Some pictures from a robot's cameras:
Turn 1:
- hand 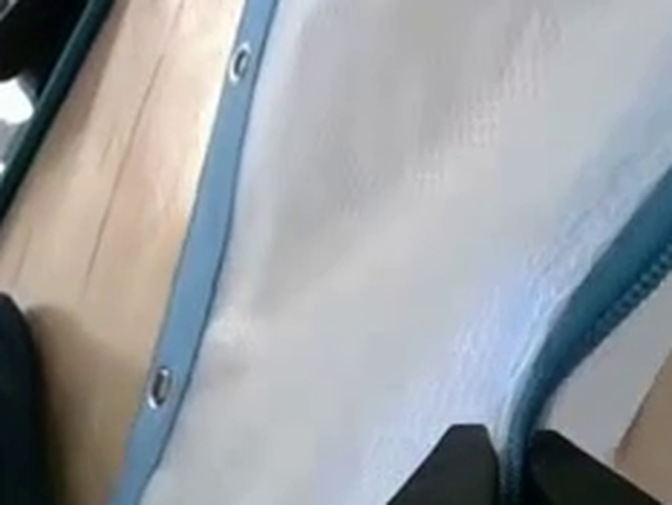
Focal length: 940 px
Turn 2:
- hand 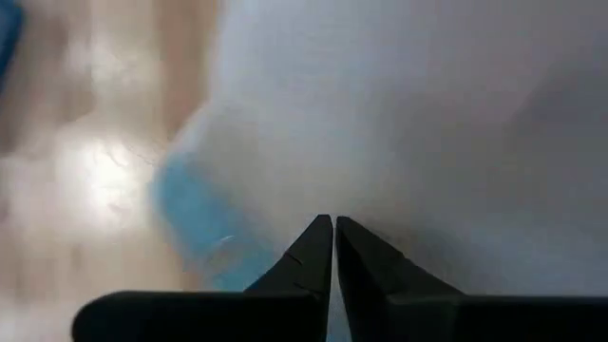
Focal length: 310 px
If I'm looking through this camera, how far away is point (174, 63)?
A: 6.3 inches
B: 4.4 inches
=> A
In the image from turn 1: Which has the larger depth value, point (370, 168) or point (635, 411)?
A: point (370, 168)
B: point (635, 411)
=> A
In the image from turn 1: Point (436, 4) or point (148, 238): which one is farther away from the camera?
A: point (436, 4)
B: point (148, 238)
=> B
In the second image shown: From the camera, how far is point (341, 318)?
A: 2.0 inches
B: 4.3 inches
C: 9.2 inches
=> B
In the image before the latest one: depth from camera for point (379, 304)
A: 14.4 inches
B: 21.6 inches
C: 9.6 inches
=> C
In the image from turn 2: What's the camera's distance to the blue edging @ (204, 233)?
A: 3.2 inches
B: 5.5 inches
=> B
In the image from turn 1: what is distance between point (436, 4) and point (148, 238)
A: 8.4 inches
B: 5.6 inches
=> B
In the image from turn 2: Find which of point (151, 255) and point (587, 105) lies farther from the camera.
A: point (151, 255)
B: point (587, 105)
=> A
